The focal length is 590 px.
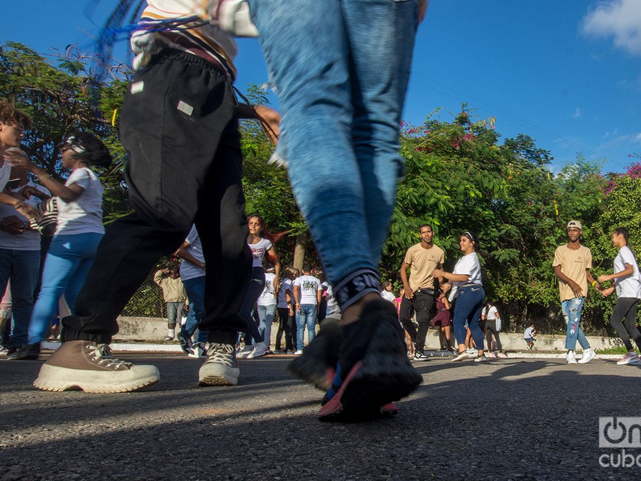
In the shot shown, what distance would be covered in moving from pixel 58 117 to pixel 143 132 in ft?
63.9

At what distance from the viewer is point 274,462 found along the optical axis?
1034 mm

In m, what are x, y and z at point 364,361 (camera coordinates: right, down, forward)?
(0.09, 0.26, 1.24)

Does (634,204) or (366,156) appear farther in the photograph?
(634,204)

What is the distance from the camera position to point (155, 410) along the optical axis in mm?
1673

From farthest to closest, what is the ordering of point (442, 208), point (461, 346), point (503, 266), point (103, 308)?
point (503, 266) > point (442, 208) > point (461, 346) > point (103, 308)

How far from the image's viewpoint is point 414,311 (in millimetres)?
10716

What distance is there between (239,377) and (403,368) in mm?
2047

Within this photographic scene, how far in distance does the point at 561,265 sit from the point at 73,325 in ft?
26.0

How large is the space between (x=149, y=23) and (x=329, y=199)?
1.04 metres

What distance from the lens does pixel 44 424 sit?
1.40 meters

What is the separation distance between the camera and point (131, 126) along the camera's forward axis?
2.37 metres

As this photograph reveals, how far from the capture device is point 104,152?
500 cm

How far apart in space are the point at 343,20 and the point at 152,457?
1241mm

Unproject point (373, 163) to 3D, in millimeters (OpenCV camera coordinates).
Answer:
(164, -238, 1817)

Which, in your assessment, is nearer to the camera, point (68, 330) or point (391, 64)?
point (391, 64)

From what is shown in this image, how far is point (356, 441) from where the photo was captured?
120cm

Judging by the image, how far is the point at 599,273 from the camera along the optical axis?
2125 cm

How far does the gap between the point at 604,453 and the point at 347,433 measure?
51 cm

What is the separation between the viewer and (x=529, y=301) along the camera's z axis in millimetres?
21259

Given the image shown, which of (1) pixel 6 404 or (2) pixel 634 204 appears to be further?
(2) pixel 634 204

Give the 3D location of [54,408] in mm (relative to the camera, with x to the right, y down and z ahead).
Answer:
(-772, 487, 1712)

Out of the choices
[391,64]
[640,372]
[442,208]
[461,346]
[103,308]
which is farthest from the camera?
[442,208]
